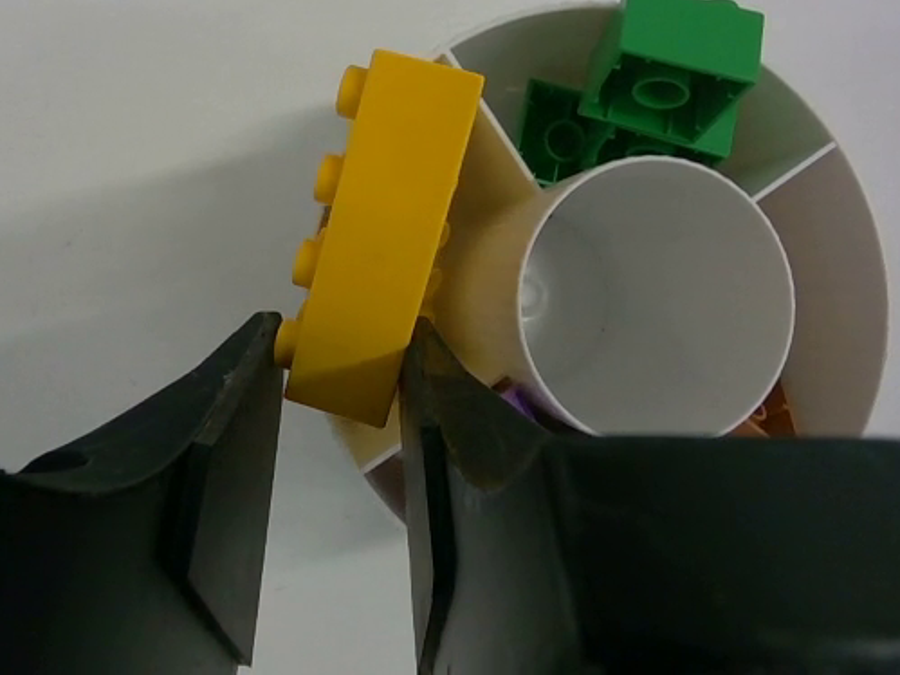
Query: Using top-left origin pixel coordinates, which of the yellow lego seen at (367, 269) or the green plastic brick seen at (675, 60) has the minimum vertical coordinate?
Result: The green plastic brick.
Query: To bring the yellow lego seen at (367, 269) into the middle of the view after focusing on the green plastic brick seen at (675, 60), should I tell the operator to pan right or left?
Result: Left.
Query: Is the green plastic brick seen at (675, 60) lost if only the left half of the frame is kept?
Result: Yes.
